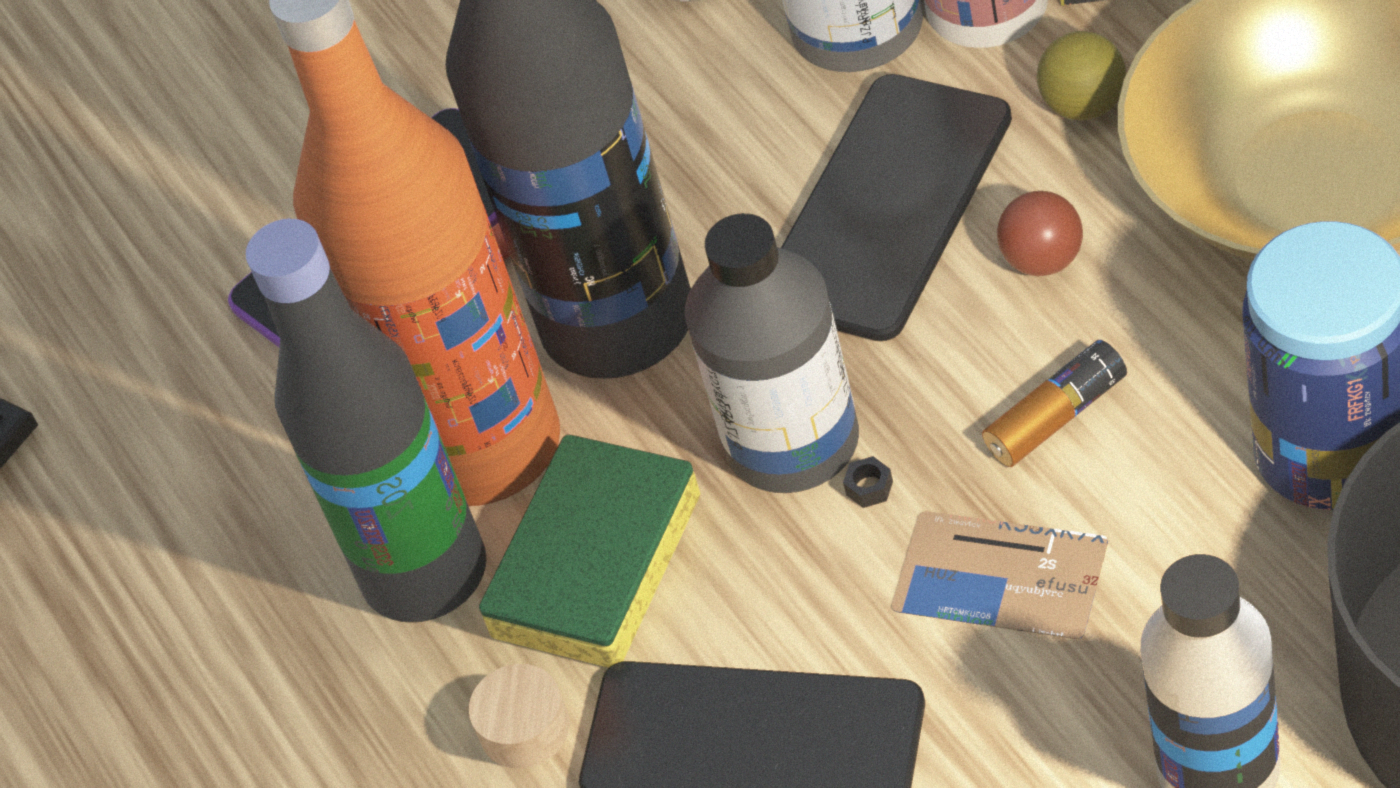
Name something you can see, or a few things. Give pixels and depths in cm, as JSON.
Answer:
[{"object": "ball", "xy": [1081, 75], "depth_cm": 155.6}]

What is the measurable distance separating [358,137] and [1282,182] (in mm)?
456

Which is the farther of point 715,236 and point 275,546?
point 275,546

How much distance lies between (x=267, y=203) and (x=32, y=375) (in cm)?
14.6

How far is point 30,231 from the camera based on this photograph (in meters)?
1.670

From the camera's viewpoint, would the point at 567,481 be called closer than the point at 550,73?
No

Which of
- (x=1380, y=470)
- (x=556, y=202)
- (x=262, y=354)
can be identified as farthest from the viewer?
(x=262, y=354)

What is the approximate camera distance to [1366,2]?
1.552 meters

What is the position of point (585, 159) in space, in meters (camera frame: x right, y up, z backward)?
(-0.050, 0.102, -1.427)

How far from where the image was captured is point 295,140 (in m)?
1.675

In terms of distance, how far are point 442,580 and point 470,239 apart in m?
0.164

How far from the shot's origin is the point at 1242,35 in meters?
1.564

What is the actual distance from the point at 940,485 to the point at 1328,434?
184mm

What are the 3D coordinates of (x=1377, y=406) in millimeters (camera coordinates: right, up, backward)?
(282, -5, -1368)

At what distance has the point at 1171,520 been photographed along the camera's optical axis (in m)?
1.440

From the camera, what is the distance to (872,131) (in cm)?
159.7

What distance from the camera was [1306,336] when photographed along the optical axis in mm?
1335

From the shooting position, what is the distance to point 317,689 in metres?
1.468
